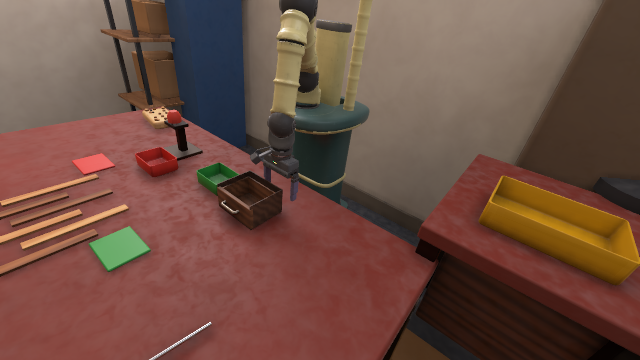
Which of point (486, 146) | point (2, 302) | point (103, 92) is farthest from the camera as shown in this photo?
point (103, 92)

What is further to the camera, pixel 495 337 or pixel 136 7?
pixel 136 7

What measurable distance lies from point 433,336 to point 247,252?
3.702 ft

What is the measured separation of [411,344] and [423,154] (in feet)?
3.533

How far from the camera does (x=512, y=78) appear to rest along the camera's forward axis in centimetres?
137.2

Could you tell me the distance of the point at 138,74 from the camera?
2.536 m

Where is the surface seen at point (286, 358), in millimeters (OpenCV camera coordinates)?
(-66, 354, 556)

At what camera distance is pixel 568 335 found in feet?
2.334

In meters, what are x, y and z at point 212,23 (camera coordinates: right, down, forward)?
(-0.825, -1.201, 2.150)

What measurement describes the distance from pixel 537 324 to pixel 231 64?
2549 millimetres

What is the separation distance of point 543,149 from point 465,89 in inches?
20.94

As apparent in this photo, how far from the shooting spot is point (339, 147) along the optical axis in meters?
1.308

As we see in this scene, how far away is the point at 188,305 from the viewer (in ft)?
2.058

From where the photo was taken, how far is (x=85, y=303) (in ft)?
1.988

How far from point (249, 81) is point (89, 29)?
1.339 meters

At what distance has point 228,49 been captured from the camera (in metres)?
2.338

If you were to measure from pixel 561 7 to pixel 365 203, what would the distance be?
1530 mm

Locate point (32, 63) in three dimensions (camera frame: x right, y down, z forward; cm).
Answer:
(-221.9, -89.9, 216.2)

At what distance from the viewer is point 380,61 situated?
1.756 meters

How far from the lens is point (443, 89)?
1.585m

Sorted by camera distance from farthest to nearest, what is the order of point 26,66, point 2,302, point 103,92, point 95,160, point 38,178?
point 103,92 → point 26,66 → point 95,160 → point 38,178 → point 2,302

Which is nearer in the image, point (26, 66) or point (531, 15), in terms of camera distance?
point (531, 15)

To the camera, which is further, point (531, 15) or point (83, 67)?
point (83, 67)
